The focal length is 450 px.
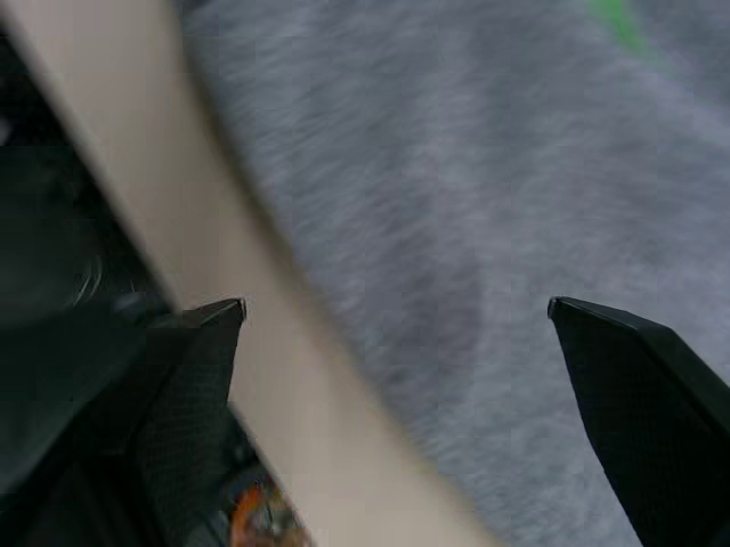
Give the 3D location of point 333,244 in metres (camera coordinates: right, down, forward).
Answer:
(-0.007, -0.008, 0.126)

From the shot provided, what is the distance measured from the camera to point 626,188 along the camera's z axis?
14.7 cm

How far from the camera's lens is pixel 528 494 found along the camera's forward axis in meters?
0.132

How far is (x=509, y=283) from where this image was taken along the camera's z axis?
0.435ft

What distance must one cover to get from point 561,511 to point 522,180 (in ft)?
0.326

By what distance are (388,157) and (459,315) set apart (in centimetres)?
4.9

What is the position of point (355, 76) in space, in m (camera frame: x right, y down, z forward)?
(-0.001, -0.055, 0.126)

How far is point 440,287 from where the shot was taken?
12.8 centimetres

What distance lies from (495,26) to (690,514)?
0.444ft

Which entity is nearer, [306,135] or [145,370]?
[145,370]

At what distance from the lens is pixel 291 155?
12.5 centimetres

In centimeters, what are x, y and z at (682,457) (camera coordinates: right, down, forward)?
(4.5, 2.6, 6.2)

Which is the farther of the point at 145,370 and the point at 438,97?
the point at 438,97

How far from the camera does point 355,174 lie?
0.412 ft

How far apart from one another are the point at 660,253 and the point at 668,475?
111mm

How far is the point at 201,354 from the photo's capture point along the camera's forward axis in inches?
2.94

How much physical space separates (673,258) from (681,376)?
0.110m

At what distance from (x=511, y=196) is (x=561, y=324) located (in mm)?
50

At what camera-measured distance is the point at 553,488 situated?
131mm

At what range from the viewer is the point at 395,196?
127 mm

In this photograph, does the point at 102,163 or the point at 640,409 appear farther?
the point at 102,163
